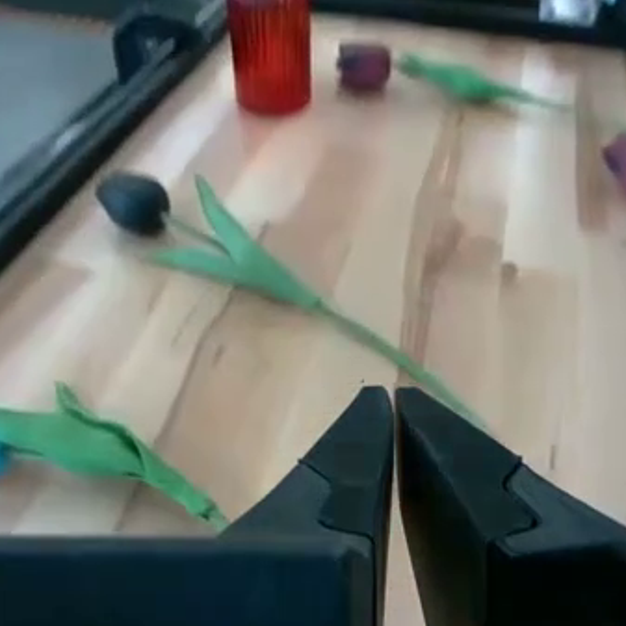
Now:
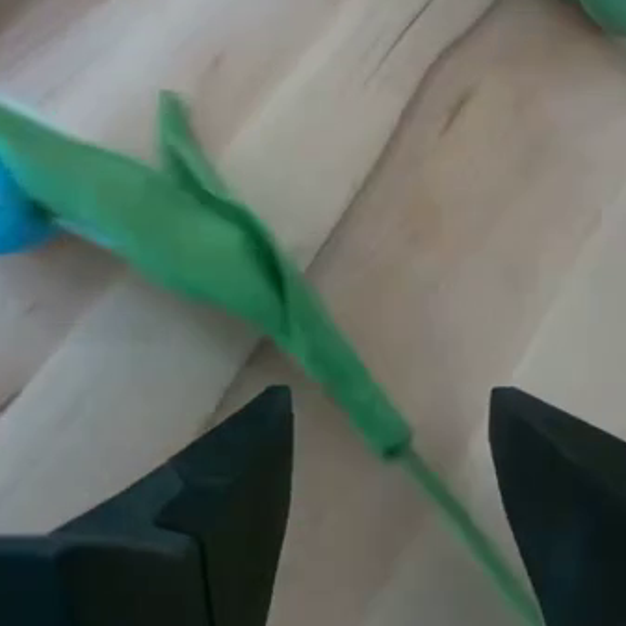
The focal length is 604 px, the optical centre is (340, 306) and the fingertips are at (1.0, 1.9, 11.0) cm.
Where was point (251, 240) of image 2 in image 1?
[118, 435]
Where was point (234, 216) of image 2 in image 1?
[106, 426]
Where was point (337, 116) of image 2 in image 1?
[155, 372]
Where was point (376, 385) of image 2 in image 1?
[191, 485]
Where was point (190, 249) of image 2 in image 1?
[86, 445]
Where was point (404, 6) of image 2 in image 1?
[181, 313]
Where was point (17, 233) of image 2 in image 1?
out of view
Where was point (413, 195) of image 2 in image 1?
[202, 403]
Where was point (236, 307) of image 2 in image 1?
[113, 466]
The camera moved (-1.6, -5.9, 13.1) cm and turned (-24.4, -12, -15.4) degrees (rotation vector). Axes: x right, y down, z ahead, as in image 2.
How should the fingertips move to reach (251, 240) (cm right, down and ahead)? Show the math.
Match in image 1: (118, 435)
Lens distortion: small
With the camera's turn undone = (118, 435) rotated by (24.4, 12, 15.4) degrees = (260, 131)
Disparity in y = 131 - 240 = -109 px
Pixels from centre = 131 - 306 = -175 px
Depth = (focal length * move down - pixels from centre * move ahead) / disparity = (604 * (-5.9) - (-175) * 13.1) / (-109) = (-3563.6 - (-2292.5)) / (-109) = -1271.1 / (-109) = 11.7 cm
Right of the camera = (x - centre x) * depth / focal length = (251 - 340) * 11.7 / 604 = -1.7 cm
Down from the camera = (y - centre y) * depth / focal length = (240 - 306) * 11.7 / 604 = -1.3 cm
Offset = (right, down, depth) - fingertips = (-1.7, -1.3, 11.7) - (1.0, 1.9, 11.0) = (-2.7, -3.2, 0.7) cm
Between the fingers? no
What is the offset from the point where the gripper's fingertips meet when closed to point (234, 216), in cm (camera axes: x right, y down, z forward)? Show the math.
Match in image 1: (106, 426)
Lens distortion: small
With the camera's turn undone = (106, 426) rotated by (24.4, 12, 15.4) degrees = (251, 119)
Disparity in y = 119 - 216 = -97 px
Pixels from centre = 119 - 306 = -187 px
Depth = (focal length * move down - pixels from centre * move ahead) / disparity = (604 * (-5.9) - (-187) * 13.1) / (-97) = (-3563.6 - (-2449.7)) / (-97) = -1113.9 / (-97) = 11.5 cm
Right of the camera = (x - centre x) * depth / focal length = (234 - 340) * 11.5 / 604 = -2.0 cm
Down from the camera = (y - centre y) * depth / focal length = (216 - 306) * 11.5 / 604 = -1.7 cm
Offset = (right, down, depth) - fingertips = (-2.0, -1.7, 11.5) - (1.0, 1.9, 11.0) = (-3.0, -3.6, 0.5) cm
Between the fingers? no
